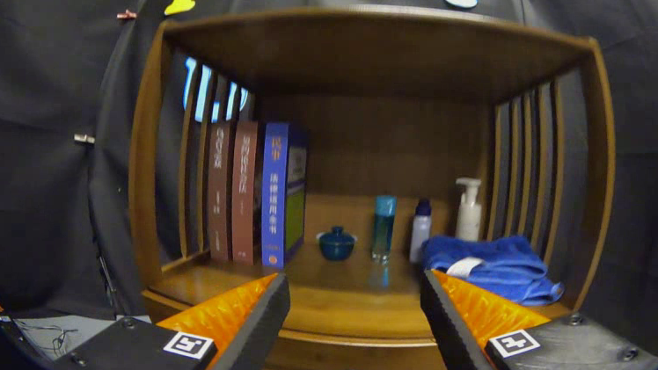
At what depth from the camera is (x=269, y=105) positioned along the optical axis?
24.79 inches

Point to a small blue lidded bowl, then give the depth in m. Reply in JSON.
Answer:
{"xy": [337, 243], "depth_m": 0.526}

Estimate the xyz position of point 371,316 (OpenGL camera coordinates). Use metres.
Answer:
(0.048, -0.189, -0.321)

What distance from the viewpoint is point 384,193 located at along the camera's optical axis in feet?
1.998

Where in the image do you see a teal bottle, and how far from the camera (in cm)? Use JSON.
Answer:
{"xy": [383, 227], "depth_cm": 54.5}

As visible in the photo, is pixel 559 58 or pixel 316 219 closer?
pixel 559 58

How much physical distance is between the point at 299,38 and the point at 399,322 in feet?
1.437

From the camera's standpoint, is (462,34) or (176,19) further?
(176,19)

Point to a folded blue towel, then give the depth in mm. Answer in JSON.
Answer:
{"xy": [494, 267], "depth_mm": 349}

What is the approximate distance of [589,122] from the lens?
237 millimetres

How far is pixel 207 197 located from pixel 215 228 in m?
0.063

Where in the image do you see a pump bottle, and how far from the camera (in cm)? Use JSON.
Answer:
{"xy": [469, 209], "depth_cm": 52.1}

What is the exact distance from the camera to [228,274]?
0.415 meters

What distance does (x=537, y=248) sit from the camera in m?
0.394

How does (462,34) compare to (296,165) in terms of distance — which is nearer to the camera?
(462,34)

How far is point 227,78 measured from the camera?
502mm

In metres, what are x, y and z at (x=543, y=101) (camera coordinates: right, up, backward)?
(0.379, 0.162, -0.388)

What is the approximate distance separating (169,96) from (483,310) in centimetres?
126.8

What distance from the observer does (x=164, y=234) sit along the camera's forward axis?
3.517 feet

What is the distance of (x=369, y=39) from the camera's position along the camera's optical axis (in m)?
0.331

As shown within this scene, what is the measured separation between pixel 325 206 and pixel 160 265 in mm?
374

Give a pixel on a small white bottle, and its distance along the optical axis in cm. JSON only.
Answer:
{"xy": [420, 230], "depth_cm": 53.4}
